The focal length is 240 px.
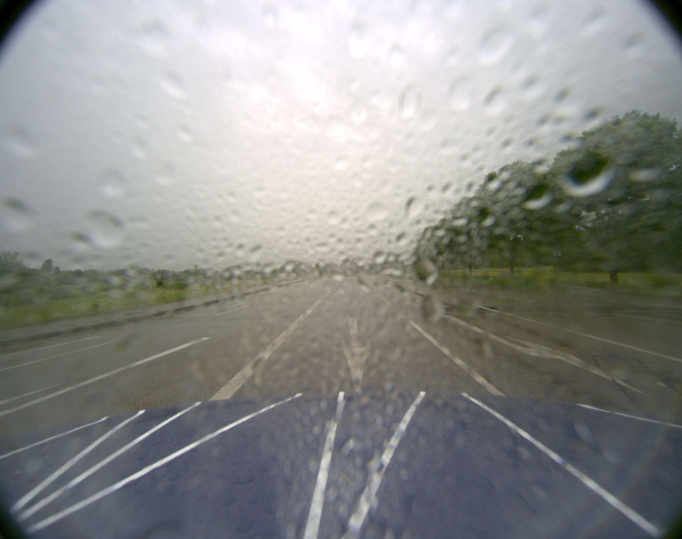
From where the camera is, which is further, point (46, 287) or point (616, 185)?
point (46, 287)

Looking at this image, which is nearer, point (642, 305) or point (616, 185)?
point (642, 305)

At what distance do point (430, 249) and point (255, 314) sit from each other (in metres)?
42.9

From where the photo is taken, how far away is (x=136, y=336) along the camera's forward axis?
290 inches

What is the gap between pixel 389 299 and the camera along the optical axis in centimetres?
1303

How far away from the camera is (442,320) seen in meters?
7.57

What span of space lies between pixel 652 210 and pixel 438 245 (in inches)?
1131

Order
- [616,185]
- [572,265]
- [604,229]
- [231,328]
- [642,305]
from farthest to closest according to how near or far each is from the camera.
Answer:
1. [572,265]
2. [604,229]
3. [616,185]
4. [642,305]
5. [231,328]

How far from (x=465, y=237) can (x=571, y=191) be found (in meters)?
13.1

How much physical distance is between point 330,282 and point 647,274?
138ft

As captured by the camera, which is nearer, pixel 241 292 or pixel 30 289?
pixel 241 292

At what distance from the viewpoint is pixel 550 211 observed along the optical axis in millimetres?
16442

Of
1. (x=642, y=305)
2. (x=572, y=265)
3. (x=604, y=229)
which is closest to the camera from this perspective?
(x=642, y=305)

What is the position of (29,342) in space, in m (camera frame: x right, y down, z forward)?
(-9.19, 2.06, 7.02)

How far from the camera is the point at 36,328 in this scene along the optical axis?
8.50m

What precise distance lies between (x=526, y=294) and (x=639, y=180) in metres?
8.00

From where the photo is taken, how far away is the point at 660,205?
43.9 feet

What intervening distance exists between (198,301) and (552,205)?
24251mm

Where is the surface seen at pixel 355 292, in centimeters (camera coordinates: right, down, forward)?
(94, 150, 1762)

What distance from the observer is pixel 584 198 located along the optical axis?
1462 cm

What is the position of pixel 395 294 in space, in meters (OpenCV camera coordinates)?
(3.39, 1.44, 15.35)

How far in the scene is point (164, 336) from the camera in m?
7.19

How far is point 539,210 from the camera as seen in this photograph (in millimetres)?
16811
